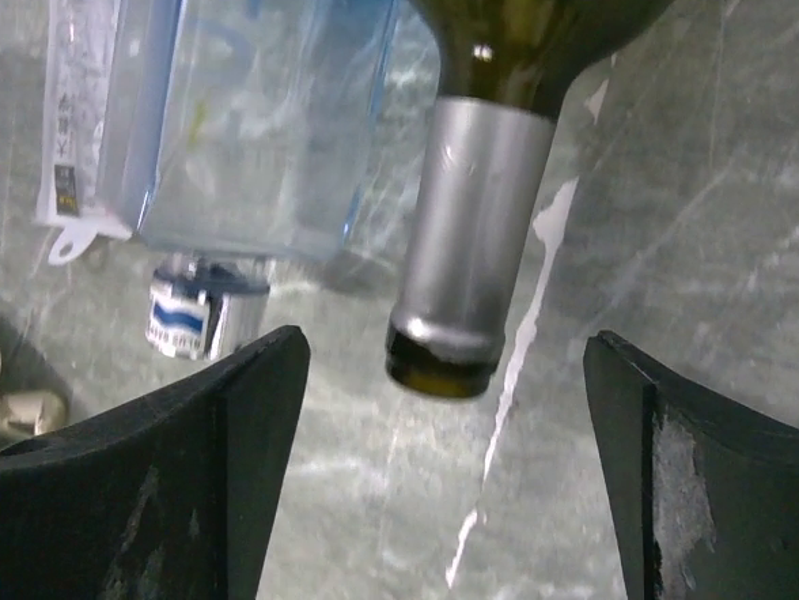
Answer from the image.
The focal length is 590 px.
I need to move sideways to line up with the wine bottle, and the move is 2 centimetres right.
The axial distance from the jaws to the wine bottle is 4 centimetres.
